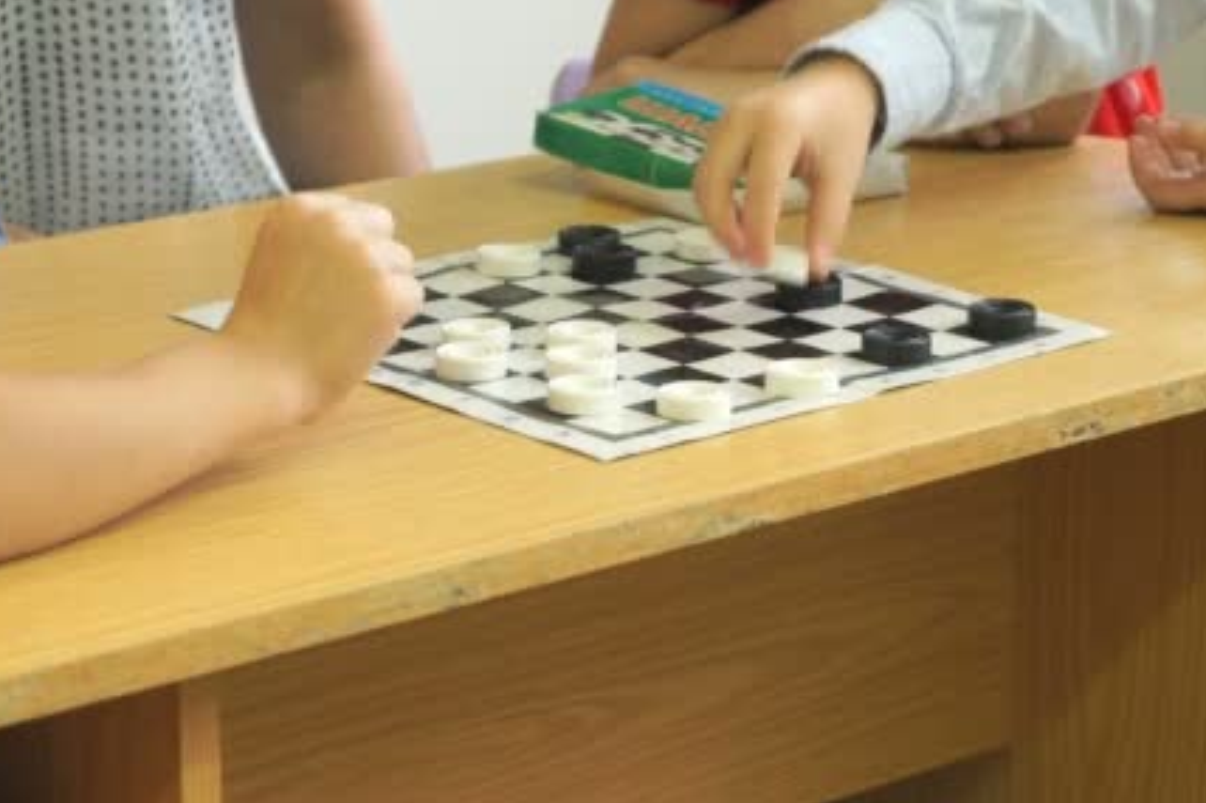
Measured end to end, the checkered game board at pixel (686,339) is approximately 0.3 metres.
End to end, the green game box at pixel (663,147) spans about 0.2 metres.
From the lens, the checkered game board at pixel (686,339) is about 1.8 metres away.
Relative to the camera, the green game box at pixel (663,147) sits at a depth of 2.0 metres.
